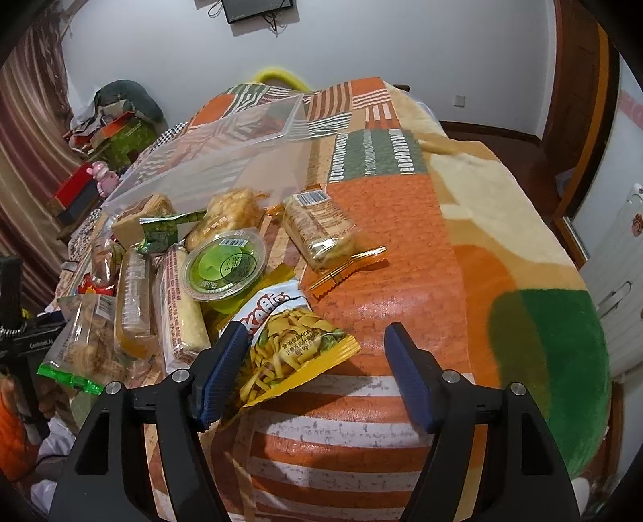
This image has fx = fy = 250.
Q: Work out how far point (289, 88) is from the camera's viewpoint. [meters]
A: Roughly 1.297 m
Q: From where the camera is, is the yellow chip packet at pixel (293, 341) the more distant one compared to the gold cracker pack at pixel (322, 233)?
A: No
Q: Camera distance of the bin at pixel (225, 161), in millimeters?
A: Roughly 196 mm
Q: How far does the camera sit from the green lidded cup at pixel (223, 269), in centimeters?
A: Roughly 13.9 cm
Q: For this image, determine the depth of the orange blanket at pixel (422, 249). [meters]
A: Roughly 0.158 m
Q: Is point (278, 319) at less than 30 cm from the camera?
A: Yes
